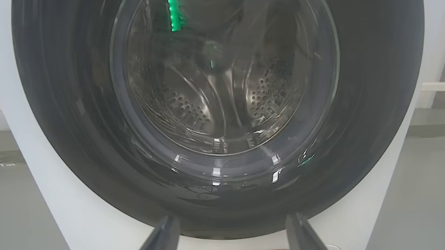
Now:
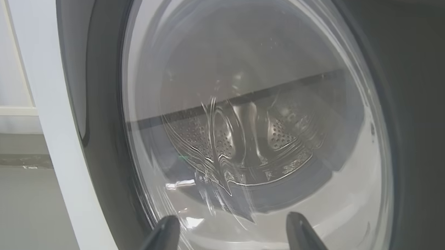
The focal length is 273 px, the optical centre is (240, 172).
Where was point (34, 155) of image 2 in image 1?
[10, 152]
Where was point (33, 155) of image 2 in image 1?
[9, 151]
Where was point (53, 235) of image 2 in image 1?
[39, 231]
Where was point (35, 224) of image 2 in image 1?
[21, 221]
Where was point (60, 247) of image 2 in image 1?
[48, 241]
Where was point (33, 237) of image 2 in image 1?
[20, 235]
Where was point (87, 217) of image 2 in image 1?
[68, 207]
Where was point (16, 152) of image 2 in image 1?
out of view
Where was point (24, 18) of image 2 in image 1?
out of view
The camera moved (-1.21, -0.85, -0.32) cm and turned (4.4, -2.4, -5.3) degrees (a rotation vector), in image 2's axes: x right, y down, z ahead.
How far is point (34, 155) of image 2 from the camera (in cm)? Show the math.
Match in image 1: (10, 152)
Lens distortion: too large to triangulate
Estimated depth ≈ 106.3 cm
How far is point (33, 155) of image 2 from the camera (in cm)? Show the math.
Match in image 1: (9, 151)
Lens distortion: too large to triangulate
Estimated depth ≈ 106.1 cm
